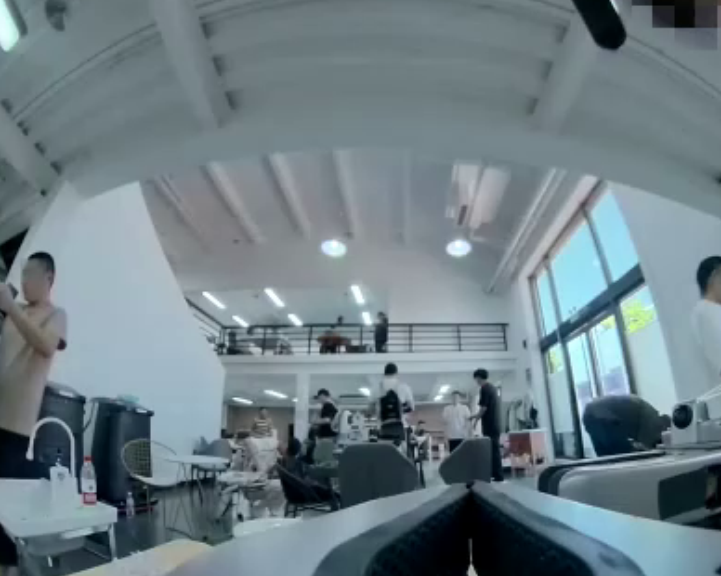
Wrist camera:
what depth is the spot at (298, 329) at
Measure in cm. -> 726.7 cm
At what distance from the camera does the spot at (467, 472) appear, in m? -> 1.432 m
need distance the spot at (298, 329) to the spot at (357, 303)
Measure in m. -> 1.627 m
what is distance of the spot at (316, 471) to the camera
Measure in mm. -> 1981 mm
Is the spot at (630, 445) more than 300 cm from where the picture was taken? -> no
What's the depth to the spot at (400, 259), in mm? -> 7287 mm
